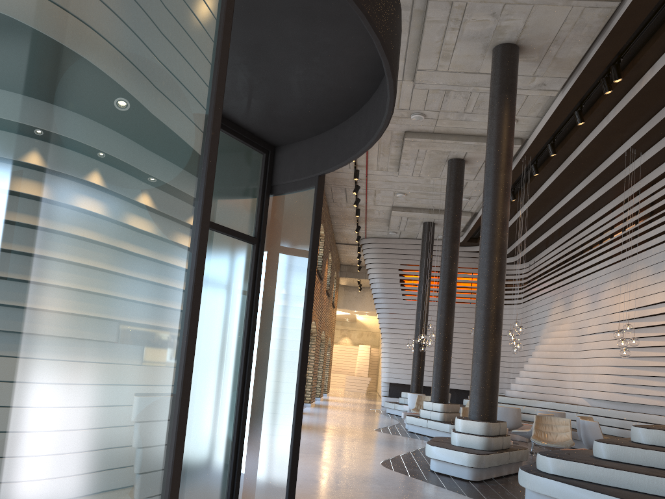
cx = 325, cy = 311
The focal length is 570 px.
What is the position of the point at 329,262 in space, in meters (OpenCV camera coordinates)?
(0.14, -1.81, 21.33)

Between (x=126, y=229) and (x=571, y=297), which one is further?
(x=571, y=297)

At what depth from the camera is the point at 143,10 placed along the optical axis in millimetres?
1353

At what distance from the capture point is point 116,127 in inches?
51.6

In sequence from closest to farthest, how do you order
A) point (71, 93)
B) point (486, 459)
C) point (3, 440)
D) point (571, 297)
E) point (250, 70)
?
point (3, 440) < point (71, 93) < point (250, 70) < point (486, 459) < point (571, 297)

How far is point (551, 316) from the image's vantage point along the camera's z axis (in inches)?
626

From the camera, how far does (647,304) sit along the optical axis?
10437 millimetres

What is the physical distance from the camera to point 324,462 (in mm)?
7438

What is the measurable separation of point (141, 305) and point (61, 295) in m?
0.17

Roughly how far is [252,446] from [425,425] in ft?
28.2

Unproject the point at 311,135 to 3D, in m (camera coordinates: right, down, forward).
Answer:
(-0.10, -1.16, 3.76)

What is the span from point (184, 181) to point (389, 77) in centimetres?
135

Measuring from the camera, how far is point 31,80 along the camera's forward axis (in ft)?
4.03

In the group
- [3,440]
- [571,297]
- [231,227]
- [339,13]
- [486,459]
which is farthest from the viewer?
[571,297]

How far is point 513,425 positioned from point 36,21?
12.0 metres

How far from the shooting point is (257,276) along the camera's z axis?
390 cm

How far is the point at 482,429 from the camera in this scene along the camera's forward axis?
7396 mm

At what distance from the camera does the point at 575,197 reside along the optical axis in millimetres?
13088

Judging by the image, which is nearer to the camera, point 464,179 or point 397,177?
point 464,179

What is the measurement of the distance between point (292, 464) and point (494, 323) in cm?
491

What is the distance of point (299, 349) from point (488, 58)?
22.5ft

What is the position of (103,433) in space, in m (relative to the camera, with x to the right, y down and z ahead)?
(-0.49, 0.27, 1.27)

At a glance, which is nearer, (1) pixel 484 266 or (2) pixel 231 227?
(2) pixel 231 227
